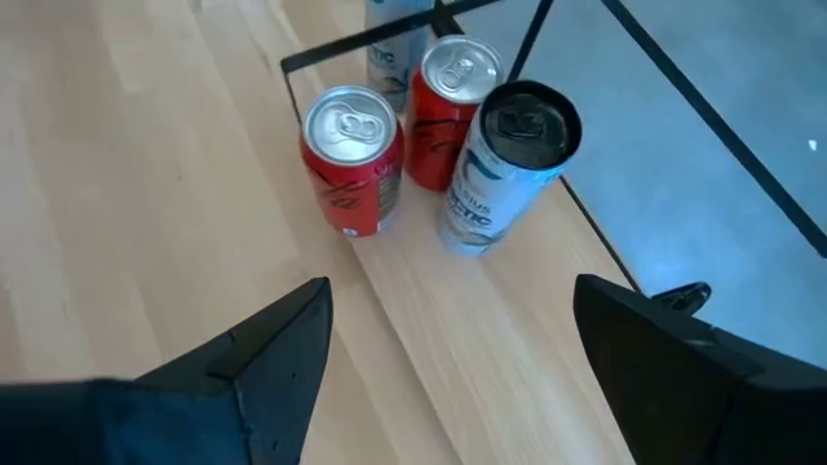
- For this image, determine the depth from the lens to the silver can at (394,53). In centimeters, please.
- 37.0 cm
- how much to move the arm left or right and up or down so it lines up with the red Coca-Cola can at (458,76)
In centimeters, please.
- right by 1.7 cm, up by 5.4 cm
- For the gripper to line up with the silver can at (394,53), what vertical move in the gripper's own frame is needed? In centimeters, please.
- up by 7.2 cm
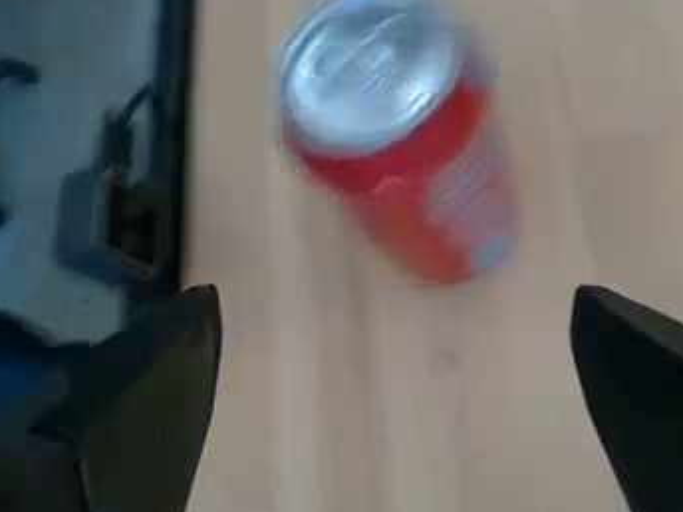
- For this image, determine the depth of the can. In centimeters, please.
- 17.4 cm
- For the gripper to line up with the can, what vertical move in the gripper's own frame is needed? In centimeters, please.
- up by 1.5 cm
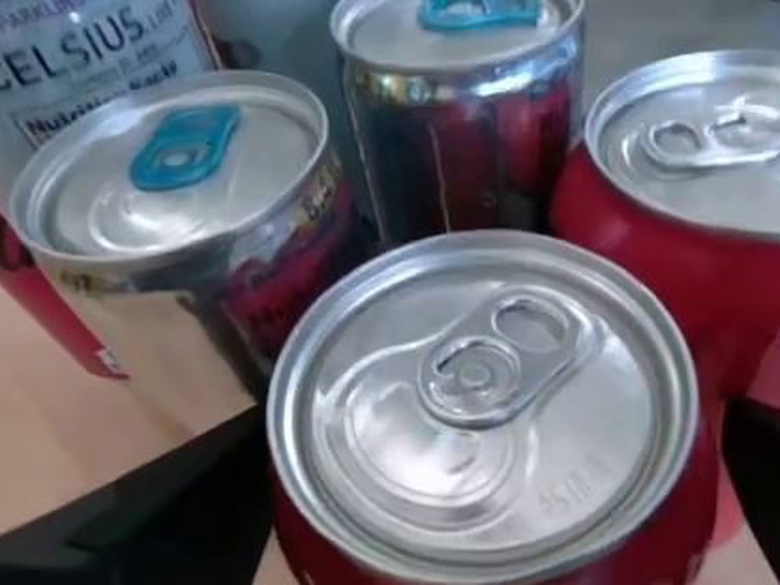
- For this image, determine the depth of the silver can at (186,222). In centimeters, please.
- 9.0 cm
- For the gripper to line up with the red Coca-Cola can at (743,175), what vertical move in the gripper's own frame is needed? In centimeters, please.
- up by 4.6 cm
